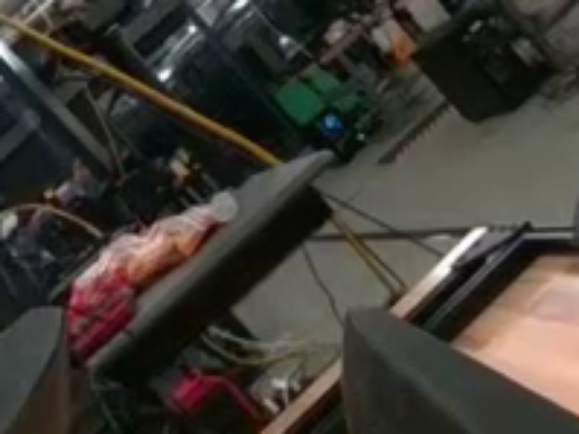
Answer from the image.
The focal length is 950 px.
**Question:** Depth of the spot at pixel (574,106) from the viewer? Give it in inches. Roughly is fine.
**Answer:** 163

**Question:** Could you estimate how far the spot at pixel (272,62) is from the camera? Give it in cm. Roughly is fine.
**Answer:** 511

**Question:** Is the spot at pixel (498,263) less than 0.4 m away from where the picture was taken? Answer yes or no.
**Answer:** no

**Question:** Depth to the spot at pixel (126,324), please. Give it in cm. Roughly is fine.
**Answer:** 109

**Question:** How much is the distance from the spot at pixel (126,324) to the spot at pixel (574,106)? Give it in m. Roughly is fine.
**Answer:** 3.39

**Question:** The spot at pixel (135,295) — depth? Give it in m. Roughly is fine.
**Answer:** 1.16

